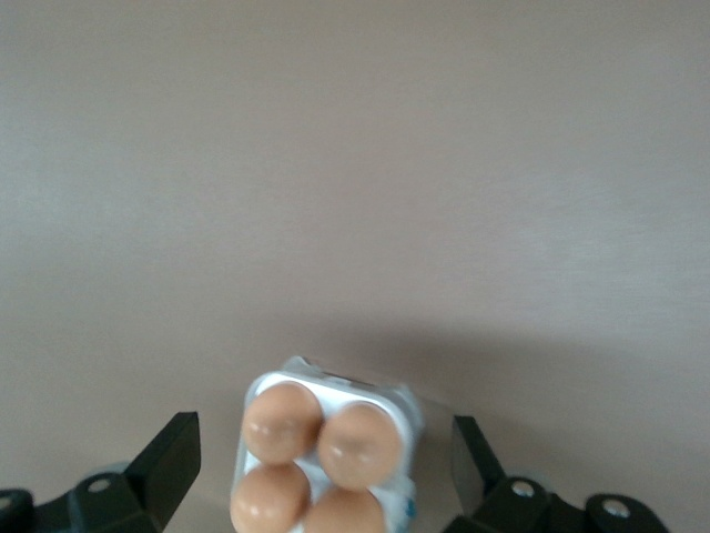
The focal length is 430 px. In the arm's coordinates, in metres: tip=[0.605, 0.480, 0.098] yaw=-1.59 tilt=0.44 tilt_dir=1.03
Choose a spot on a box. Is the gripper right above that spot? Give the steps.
Box: at (324, 450)
Going straight down, the gripper lands at: (378, 396)
Gap right in the image ≈ -0.017 m
Gap up in the image ≈ -0.020 m
Image right, in the arm's axes = (cos(yaw), sin(yaw)) = (cos(-1.59), sin(-1.59)) = (-0.019, -1.000)
Image up, in the arm's axes = (-sin(yaw), cos(yaw)) = (1.000, -0.019)
Move = gap right × image right + gap up × image up = -0.017 × (-0.019, -1.000) + (-0.020) × (1.000, -0.019) = (-0.020, 0.017) m
Target = tip + move = (0.605, 0.480) + (-0.020, 0.017) = (0.585, 0.497) m
Length of the move = √((-0.020)² + 0.017²) = 0.026 m
Lined up (within 0.02 m)? 0.026 ≥ 0.02, so no
